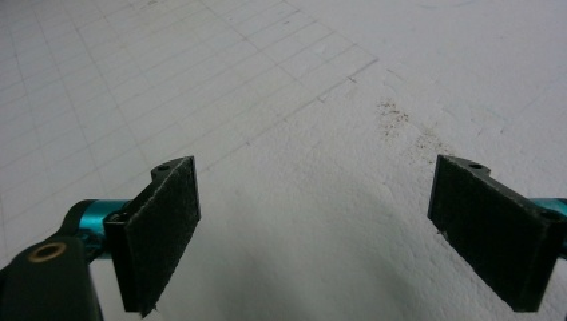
Along the viewing direction, how far away is the spot at pixel (43, 181) (cm)?
=> 15.6 cm
Along the viewing direction, how far away is the spot at pixel (158, 28) (cm)?
=> 22.6 cm
Along the viewing direction, how far away is the spot at pixel (75, 40) (cm)?
=> 23.1 cm
Along the viewing direction, how far away is the spot at pixel (42, 104) (cm)?
=> 19.1 cm
Along the viewing direction, how far away is the spot at pixel (464, 185) (cm)?
=> 8.0 cm
